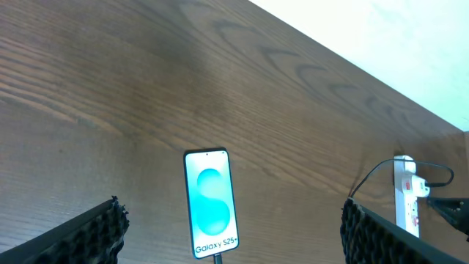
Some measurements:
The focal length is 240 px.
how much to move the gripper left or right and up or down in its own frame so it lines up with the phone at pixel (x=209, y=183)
In the gripper's frame, pointing the fingers straight at the phone at pixel (x=209, y=183) calls for a shift of 0.043 metres left and 0.165 metres down.
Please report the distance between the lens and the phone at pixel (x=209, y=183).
The camera is 0.374 metres from the phone at pixel (x=209, y=183).
